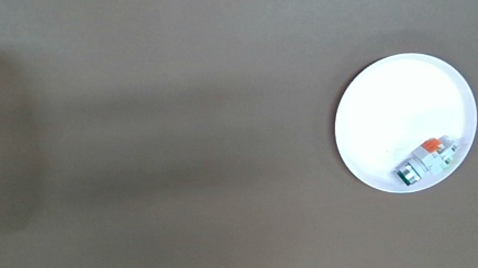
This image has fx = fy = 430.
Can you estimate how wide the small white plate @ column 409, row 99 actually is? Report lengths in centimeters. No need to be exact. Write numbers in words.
Eighteen centimetres.
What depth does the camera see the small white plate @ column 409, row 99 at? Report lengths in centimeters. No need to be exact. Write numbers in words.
Fifty-five centimetres.
